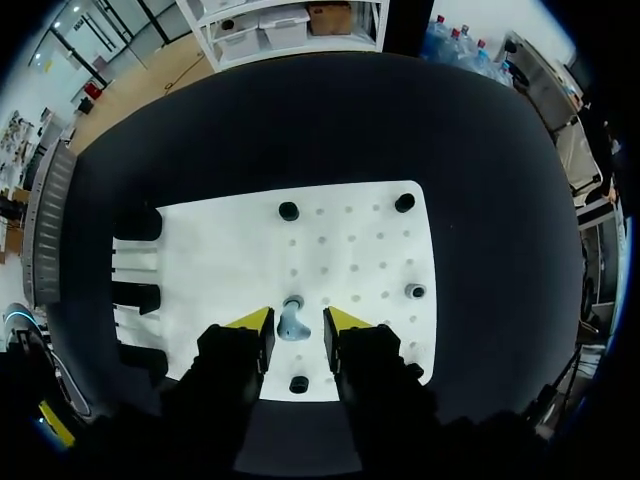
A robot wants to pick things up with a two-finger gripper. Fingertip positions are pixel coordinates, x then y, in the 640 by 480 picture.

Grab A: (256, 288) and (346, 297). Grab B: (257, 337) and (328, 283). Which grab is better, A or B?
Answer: B

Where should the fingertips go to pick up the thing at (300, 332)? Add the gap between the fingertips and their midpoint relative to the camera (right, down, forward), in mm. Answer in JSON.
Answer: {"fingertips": [[270, 328], [320, 301]], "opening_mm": 37, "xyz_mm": [-7, 51, 123]}

